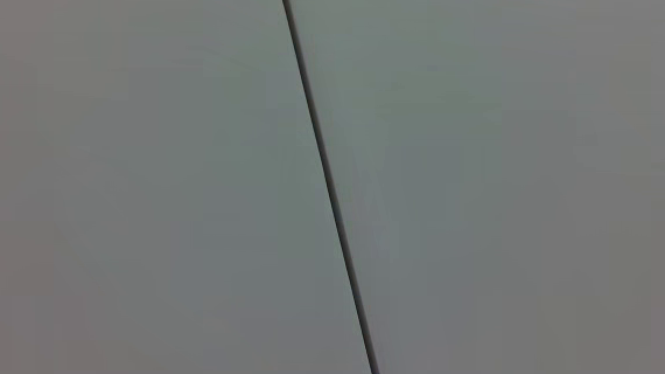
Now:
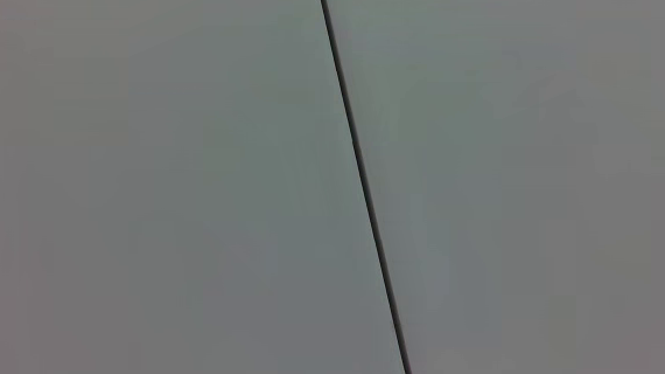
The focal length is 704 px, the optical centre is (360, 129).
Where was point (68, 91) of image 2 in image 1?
out of view
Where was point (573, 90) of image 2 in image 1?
[559, 118]
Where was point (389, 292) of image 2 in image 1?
[368, 349]
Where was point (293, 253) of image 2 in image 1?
[259, 308]
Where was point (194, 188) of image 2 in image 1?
[141, 236]
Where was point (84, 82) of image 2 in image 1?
[5, 111]
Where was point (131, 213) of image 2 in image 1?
[64, 268]
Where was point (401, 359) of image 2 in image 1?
out of view
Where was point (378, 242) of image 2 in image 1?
[355, 291]
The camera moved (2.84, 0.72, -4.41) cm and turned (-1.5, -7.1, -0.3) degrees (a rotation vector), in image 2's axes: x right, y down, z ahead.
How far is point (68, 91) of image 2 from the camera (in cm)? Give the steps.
Same point in image 1: out of view, so can't triangulate
Depth by eye: about 35.3 cm
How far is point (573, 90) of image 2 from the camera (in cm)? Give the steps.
Same point in image 1: (559, 118)
Lens distortion: small
Corrected for the turn = (559, 118) rotated by (1.5, 7.1, 0.3) degrees = (657, 100)
Shift in x = 657 - 573 = 84 px
Pixels from centre = 657 - 360 = 297 px
Depth = (focal length * move right - pixels from centre * move ahead) / shift = (704 * 2.84 - 297 * (-4.41)) / 84 = (1999.36 - (-1309.77)) / 84 = 3309.13 / 84 = 39.4 cm
